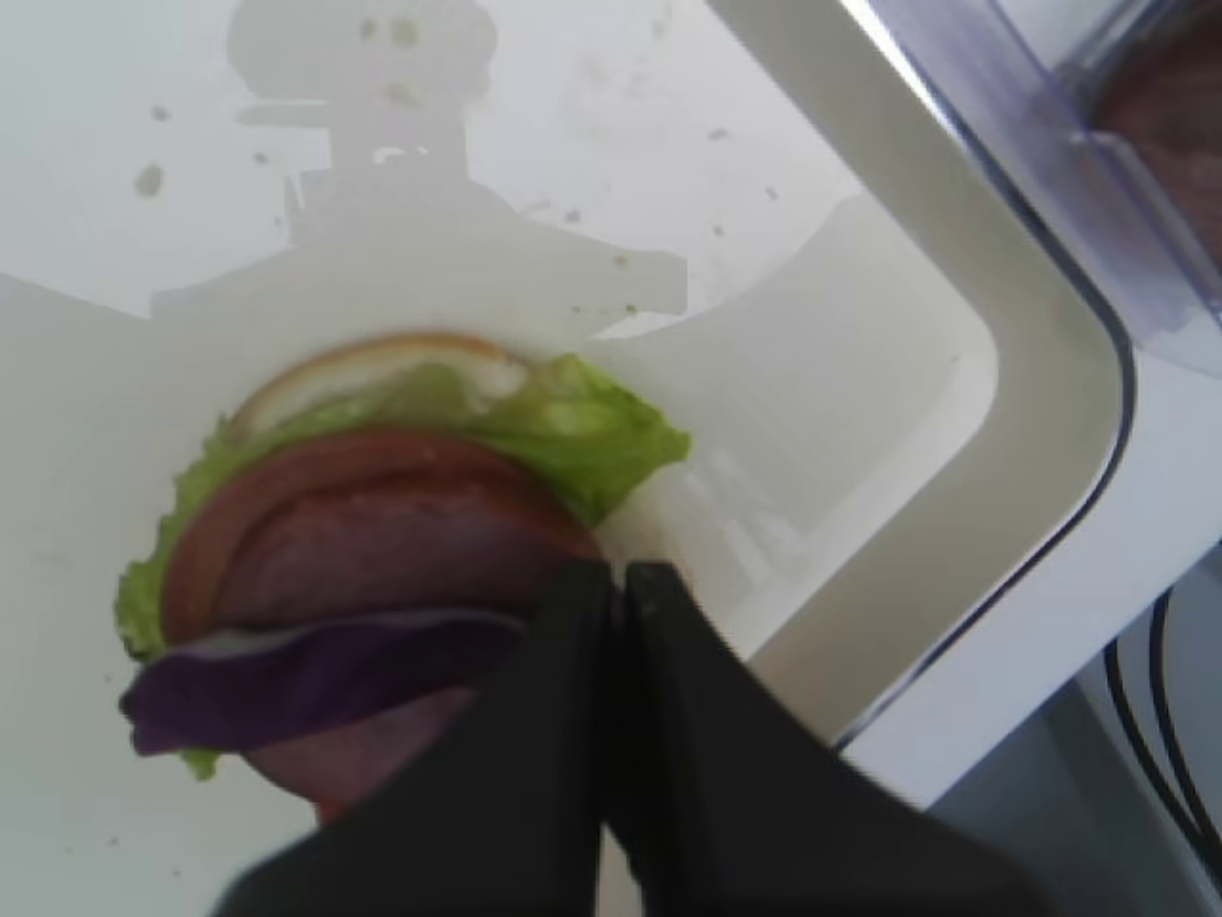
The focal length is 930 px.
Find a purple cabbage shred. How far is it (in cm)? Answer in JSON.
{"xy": [308, 677], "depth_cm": 12.5}
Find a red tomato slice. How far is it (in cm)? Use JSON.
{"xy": [201, 554], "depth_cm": 13.6}
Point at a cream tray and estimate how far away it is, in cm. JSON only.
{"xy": [860, 440], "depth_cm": 18.3}
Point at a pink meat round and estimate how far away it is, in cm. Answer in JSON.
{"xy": [384, 545], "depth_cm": 12.9}
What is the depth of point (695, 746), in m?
0.07
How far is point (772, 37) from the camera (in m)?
0.15
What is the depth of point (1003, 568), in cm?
17.2
